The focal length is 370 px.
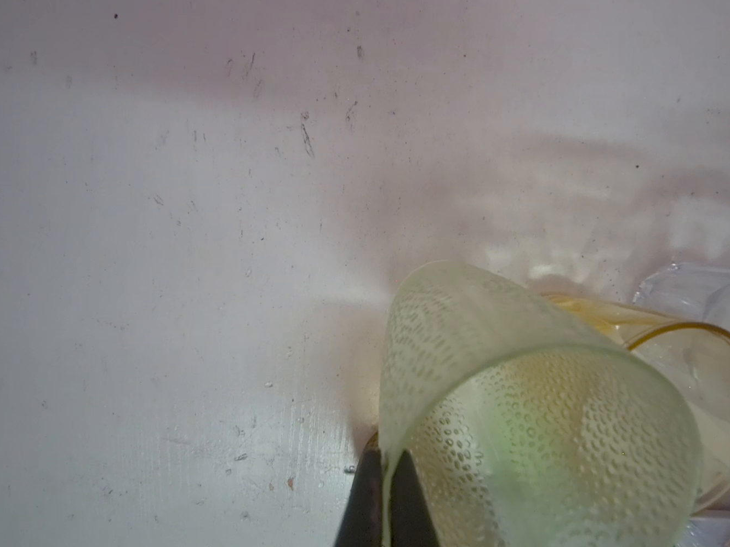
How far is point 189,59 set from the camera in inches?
7.53

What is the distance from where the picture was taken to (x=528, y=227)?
217 mm

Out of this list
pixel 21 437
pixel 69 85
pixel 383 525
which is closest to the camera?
pixel 383 525

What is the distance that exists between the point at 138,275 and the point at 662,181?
0.31 m

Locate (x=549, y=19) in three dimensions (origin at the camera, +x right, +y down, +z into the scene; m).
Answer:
(0.103, -0.132, 0.197)

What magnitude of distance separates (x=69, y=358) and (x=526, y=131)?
285mm

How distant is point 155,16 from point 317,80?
8.4 cm

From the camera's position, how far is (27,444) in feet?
0.73

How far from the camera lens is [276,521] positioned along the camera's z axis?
0.789 feet

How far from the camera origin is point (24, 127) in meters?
0.19

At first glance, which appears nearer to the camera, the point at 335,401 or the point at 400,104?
the point at 400,104

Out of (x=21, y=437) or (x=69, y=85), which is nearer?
(x=69, y=85)

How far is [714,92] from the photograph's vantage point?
0.21 metres

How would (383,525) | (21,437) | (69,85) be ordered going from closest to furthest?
1. (383,525)
2. (69,85)
3. (21,437)

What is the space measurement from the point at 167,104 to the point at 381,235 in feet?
0.42

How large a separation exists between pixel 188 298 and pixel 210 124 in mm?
90

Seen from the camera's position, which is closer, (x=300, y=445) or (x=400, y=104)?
(x=400, y=104)

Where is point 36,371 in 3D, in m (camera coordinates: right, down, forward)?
(-0.183, 0.051, 0.214)

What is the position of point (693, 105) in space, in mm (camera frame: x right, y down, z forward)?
(196, -94, 209)

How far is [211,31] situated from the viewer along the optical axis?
0.19m

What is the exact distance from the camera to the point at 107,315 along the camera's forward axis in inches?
8.30

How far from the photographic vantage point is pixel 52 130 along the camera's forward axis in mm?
194

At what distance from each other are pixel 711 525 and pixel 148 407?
39.7 centimetres
